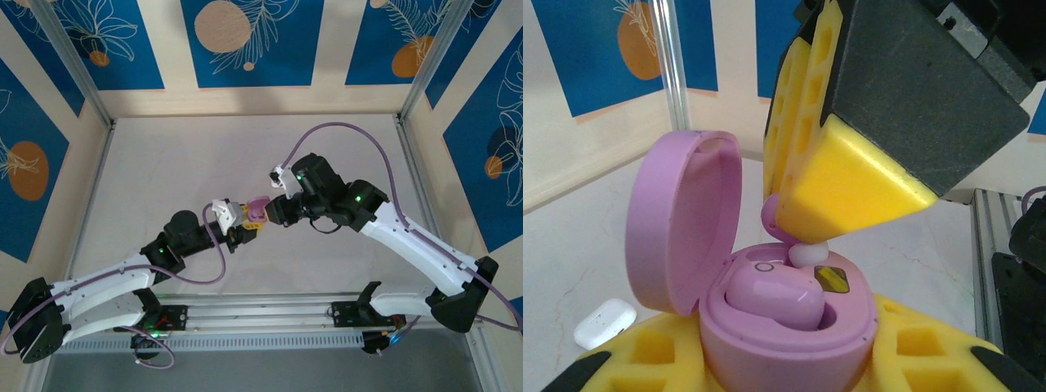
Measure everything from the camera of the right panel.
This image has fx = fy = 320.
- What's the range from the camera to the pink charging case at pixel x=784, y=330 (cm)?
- Roughly 5.8 centimeters.
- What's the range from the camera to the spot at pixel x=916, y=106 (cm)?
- Roughly 7.1 centimeters.
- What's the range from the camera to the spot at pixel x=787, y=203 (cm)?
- Roughly 8.4 centimeters.
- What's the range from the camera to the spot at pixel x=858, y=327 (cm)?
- Roughly 6.1 centimeters.
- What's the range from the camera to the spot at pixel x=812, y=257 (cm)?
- Roughly 9.0 centimeters.
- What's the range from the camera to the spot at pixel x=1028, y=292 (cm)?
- Roughly 35.7 centimeters.
